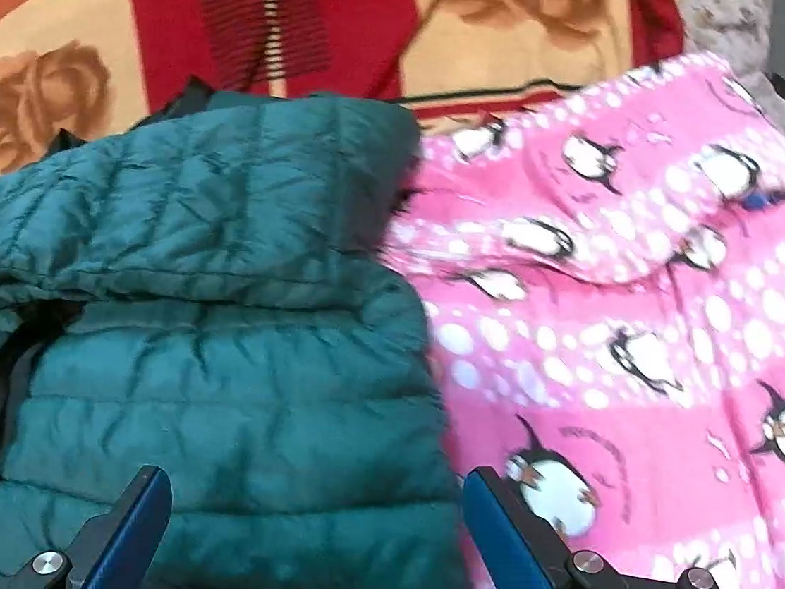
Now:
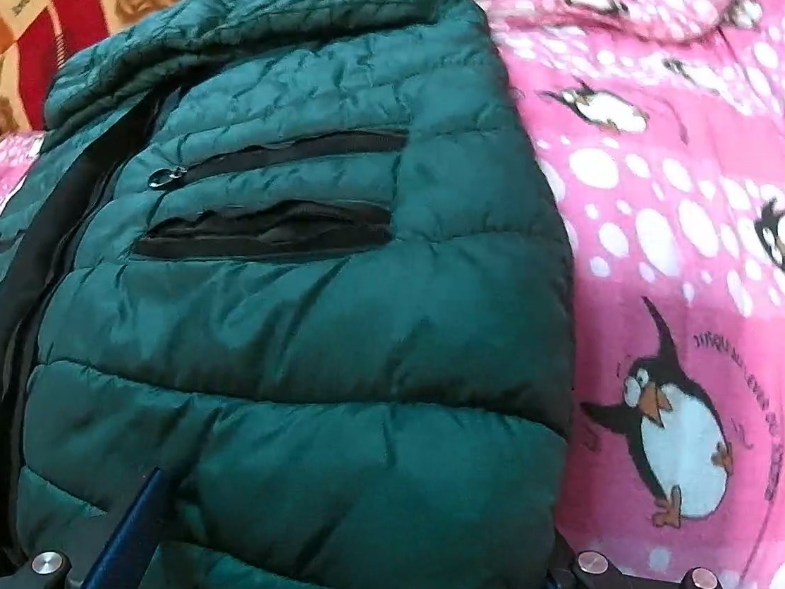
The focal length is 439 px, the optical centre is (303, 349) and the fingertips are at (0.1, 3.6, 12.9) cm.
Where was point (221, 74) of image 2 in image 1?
[79, 347]
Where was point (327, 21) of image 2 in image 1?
[218, 295]
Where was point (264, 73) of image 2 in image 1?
[137, 381]
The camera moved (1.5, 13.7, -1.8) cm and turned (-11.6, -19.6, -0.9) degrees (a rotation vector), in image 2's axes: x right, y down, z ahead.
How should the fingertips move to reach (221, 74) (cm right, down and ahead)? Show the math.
Same point in image 1: (79, 347)
Lens distortion: too large to triangulate
Depth ≈ 24.7 cm
Right of the camera ≈ -5.5 cm
Down from the camera ≈ -18.4 cm
From the fingertips = (right, down, depth) − fingertips = (-5.5, -18.4, 24.7) − (0.1, 3.6, 12.9) = (-5.6, -22.0, 11.8) cm
If I closed now, would that point be between the fingertips? no
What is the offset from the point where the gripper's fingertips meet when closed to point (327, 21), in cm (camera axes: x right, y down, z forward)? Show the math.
Same point in image 1: (218, 295)
Lens distortion: too large to triangulate
Depth ≈ 21.7 cm
Right of the camera ≈ 1.5 cm
Down from the camera ≈ -20.5 cm
From the fingertips = (right, down, depth) − fingertips = (1.5, -20.5, 21.7) − (0.1, 3.6, 12.9) = (1.4, -24.1, 8.8) cm
If I closed now, would that point be between the fingertips? no
